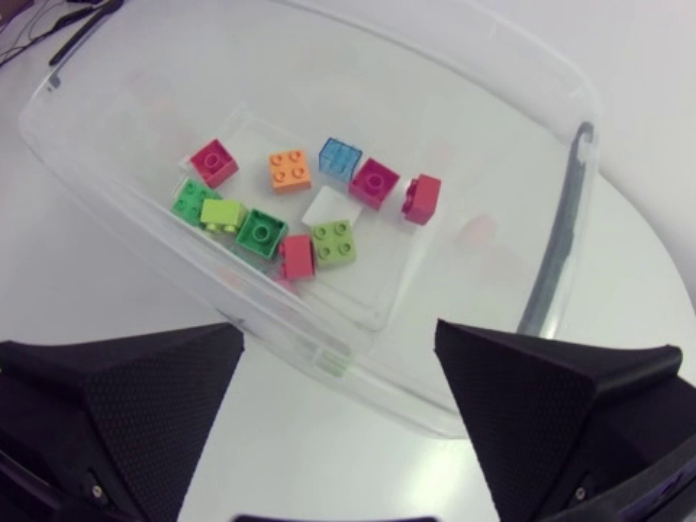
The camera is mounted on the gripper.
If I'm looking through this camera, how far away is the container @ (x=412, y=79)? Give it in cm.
42.1 cm or so.
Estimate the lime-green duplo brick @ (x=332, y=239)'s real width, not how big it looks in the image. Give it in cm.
Around 3.1 cm, I'd say.
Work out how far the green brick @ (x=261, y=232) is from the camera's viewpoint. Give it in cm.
Looks like 25.9 cm.
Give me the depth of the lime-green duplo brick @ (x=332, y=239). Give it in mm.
About 261 mm from the camera.
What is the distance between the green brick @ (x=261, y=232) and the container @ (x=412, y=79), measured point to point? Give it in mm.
Approximately 323 mm.
